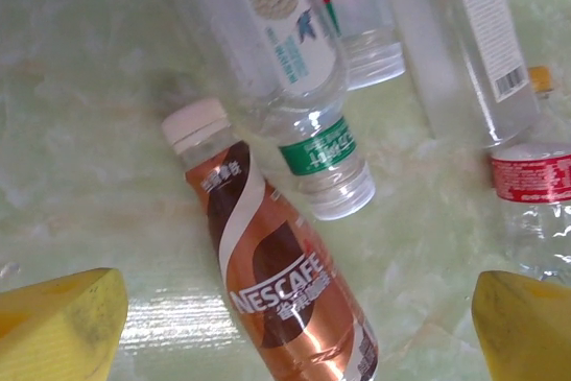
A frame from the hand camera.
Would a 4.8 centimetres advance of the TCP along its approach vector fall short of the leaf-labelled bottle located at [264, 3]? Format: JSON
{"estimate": true}
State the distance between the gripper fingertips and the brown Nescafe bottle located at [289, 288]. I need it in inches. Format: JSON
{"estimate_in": 4.1}
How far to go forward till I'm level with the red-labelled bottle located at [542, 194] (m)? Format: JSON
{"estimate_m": 0.161}
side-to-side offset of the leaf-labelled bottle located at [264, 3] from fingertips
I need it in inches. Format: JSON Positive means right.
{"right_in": -0.7}
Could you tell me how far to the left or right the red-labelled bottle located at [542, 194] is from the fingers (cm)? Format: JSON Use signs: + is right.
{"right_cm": 16.7}
